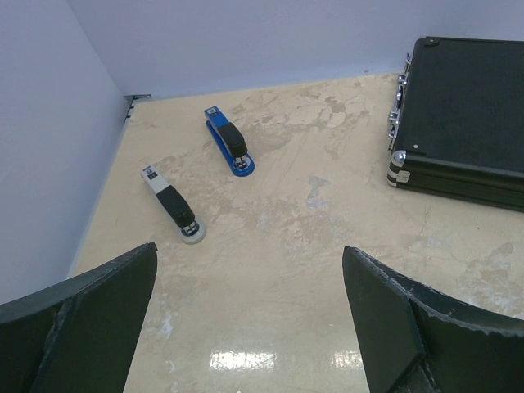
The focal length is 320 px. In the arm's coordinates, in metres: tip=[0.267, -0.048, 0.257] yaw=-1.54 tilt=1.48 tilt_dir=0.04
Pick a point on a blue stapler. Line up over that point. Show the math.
Blue stapler: at (229, 143)
Spot straight below the gripper: (293, 355)
Gap right in the image ≈ -0.073 m
Gap up in the image ≈ 0.274 m
Image right, in the arm's axes = (cos(yaw), sin(yaw)) = (cos(-1.54), sin(-1.54)) = (0.031, -1.000)
Image up, in the arm's axes = (-sin(yaw), cos(yaw)) = (1.000, 0.031)
Move = gap right * image right + gap up * image up = -0.073 * (0.031, -1.000) + 0.274 * (1.000, 0.031) = (0.272, 0.081) m
Target = tip + move = (0.267, -0.048) + (0.272, 0.081) = (0.539, 0.033) m
Distance to move = sqrt(0.272^2 + 0.081^2) = 0.284 m
Already lined up (within 0.02 m)? 0.284 >= 0.02, so no
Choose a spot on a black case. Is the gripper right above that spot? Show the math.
Black case: at (463, 115)
Spot straight below the gripper: (293, 355)
Gap right in the image ≈ 0.251 m
Gap up in the image ≈ 0.274 m
Image right, in the arm's axes = (cos(yaw), sin(yaw)) = (cos(-1.54), sin(-1.54)) = (0.031, -1.000)
Image up, in the arm's axes = (-sin(yaw), cos(yaw)) = (1.000, 0.031)
Move = gap right * image right + gap up * image up = 0.251 * (0.031, -1.000) + 0.274 * (1.000, 0.031) = (0.282, -0.243) m
Target = tip + move = (0.267, -0.048) + (0.282, -0.243) = (0.549, -0.291) m
Distance to move = sqrt(0.282^2 + (-0.243)^2) = 0.372 m
Lined up (within 0.02 m)? 0.372 >= 0.02, so no
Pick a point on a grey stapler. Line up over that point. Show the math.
Grey stapler: at (173, 206)
Spot straight below the gripper: (293, 355)
Gap right in the image ≈ -0.139 m
Gap up in the image ≈ 0.169 m
Image right, in the arm's axes = (cos(yaw), sin(yaw)) = (cos(-1.54), sin(-1.54)) = (0.031, -1.000)
Image up, in the arm's axes = (-sin(yaw), cos(yaw)) = (1.000, 0.031)
Move = gap right * image right + gap up * image up = -0.139 * (0.031, -1.000) + 0.169 * (1.000, 0.031) = (0.165, 0.144) m
Target = tip + move = (0.267, -0.048) + (0.165, 0.144) = (0.432, 0.096) m
Distance to move = sqrt(0.165^2 + 0.144^2) = 0.219 m
Already lined up (within 0.02 m)? 0.219 >= 0.02, so no
